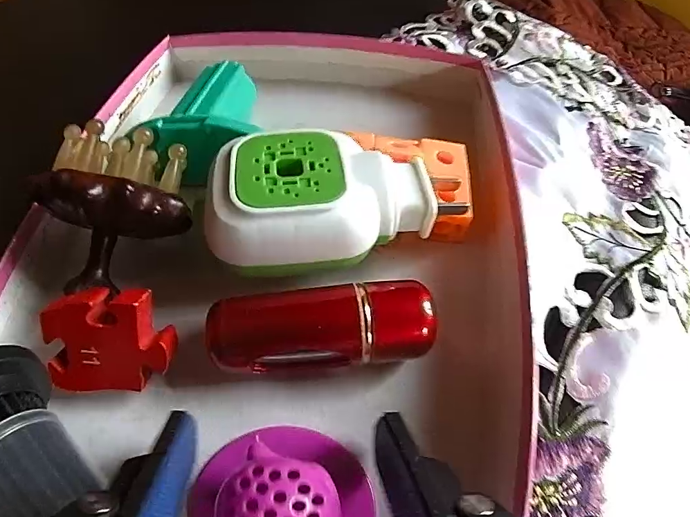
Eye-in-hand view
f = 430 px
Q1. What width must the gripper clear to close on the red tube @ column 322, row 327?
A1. about 2.5 cm

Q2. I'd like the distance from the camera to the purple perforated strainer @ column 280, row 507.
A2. about 9.3 cm

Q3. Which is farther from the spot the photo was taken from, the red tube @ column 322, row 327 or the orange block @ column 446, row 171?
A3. the orange block

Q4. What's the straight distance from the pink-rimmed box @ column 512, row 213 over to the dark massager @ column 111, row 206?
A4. about 14.1 cm

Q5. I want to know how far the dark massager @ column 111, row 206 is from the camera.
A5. about 12.5 cm

